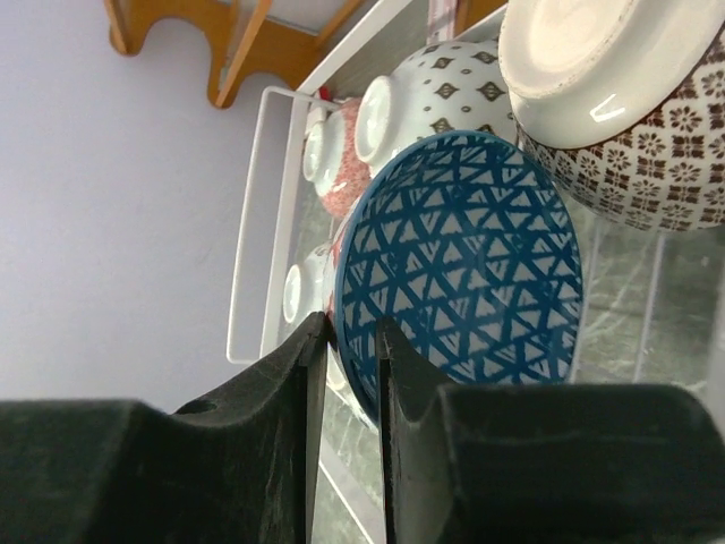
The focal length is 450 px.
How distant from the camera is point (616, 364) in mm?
211

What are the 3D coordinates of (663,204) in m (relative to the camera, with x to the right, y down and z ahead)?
(0.087, -0.019, 0.131)

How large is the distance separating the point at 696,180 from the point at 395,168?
89 millimetres

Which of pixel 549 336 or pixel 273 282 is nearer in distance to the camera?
pixel 549 336

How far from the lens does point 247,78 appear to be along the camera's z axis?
28.39 inches

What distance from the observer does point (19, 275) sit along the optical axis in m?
0.650

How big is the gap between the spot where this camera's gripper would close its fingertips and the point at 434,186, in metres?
0.067

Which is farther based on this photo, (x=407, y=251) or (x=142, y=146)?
(x=142, y=146)

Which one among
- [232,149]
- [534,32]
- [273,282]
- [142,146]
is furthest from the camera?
[232,149]

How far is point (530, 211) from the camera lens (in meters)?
0.194

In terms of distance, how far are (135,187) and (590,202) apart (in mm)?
702

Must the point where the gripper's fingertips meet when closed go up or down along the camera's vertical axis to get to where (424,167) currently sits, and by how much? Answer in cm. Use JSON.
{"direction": "up", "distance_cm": 5.6}

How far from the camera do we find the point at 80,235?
672mm

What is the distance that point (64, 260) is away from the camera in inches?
26.32

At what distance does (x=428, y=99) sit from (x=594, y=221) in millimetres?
107

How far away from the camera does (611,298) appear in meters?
0.218

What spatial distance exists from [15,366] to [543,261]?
786 mm

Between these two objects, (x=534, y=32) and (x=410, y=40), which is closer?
(x=534, y=32)

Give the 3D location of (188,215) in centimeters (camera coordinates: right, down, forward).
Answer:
(-29.8, -8.6, 72.6)

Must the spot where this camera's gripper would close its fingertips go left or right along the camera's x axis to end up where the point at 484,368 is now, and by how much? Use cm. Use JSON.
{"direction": "right", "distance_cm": 5.3}

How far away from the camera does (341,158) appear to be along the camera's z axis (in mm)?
336

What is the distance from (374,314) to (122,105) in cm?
67.4

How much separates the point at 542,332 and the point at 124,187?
2.244ft

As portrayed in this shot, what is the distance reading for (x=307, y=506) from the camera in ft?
0.282

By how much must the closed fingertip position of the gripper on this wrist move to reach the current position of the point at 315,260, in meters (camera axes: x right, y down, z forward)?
(-0.041, -0.024, 0.208)

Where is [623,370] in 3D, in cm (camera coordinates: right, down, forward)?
(11.9, 4.8, 20.7)

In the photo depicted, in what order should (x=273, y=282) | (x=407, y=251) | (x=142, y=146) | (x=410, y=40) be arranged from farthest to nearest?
(x=142, y=146) → (x=410, y=40) → (x=273, y=282) → (x=407, y=251)
